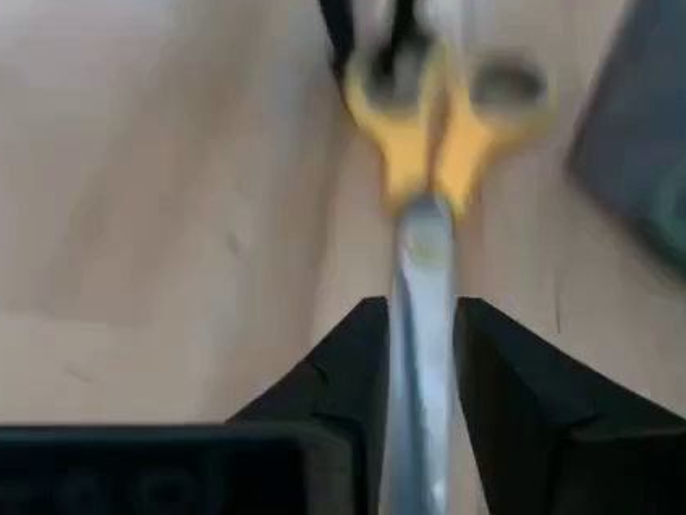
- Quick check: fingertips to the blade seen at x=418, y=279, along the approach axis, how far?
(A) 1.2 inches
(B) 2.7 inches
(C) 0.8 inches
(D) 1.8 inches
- (D) 1.8 inches
